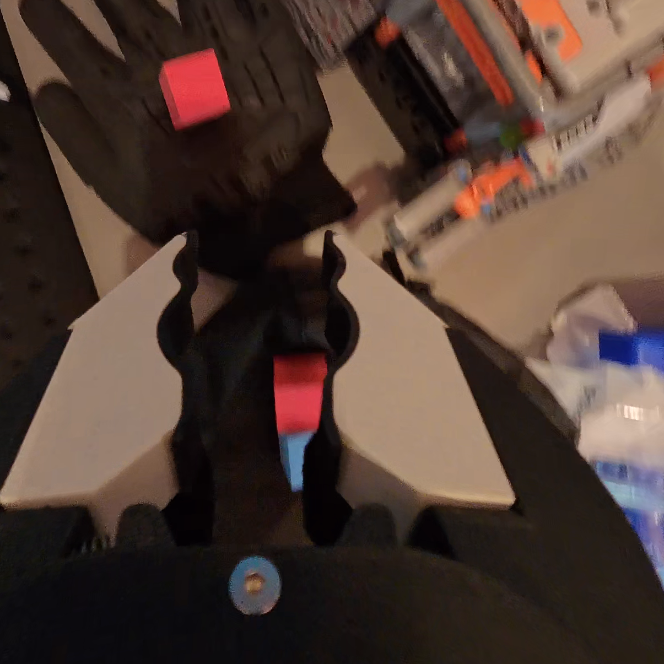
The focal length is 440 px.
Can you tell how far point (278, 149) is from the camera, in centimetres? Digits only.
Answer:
23.3
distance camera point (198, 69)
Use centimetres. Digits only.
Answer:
18.6
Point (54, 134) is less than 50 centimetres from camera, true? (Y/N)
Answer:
Y
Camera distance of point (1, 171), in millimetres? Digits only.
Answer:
209
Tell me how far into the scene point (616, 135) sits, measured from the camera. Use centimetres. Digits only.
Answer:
19.4
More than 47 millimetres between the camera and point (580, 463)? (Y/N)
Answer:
Y
